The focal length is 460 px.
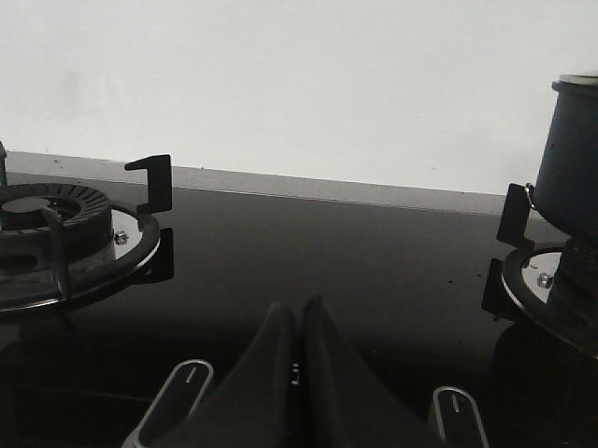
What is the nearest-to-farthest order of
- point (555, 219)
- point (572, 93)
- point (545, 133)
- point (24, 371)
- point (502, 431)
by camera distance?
point (502, 431)
point (24, 371)
point (572, 93)
point (555, 219)
point (545, 133)

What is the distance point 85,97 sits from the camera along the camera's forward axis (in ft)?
1.85

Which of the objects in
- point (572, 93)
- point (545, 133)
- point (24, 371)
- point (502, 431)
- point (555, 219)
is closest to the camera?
point (502, 431)

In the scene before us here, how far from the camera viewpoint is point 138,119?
57.1cm

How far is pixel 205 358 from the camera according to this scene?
0.25 m

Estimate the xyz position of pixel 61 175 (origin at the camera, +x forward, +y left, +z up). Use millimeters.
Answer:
(533, 273, 35)

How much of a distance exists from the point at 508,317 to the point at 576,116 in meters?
0.13

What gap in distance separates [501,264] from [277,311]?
325mm

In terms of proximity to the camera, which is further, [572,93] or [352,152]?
[352,152]

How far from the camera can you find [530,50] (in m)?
0.52

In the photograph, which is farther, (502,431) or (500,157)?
(500,157)

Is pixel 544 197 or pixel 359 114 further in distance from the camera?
pixel 359 114

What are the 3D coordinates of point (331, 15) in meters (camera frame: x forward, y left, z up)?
(0.517, -0.035, 0.212)

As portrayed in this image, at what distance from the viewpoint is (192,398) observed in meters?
0.09

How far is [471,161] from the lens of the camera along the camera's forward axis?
1.839ft

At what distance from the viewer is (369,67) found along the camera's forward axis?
53.2cm

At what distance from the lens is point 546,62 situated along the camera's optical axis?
51.8cm

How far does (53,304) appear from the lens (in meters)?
0.29

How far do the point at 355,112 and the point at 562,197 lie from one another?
0.996 ft

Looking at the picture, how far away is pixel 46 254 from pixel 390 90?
396 millimetres

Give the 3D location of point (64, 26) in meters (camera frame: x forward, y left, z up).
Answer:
(0.537, 0.271, 0.207)

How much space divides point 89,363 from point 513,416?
0.696 ft

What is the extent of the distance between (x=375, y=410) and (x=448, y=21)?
0.53 meters
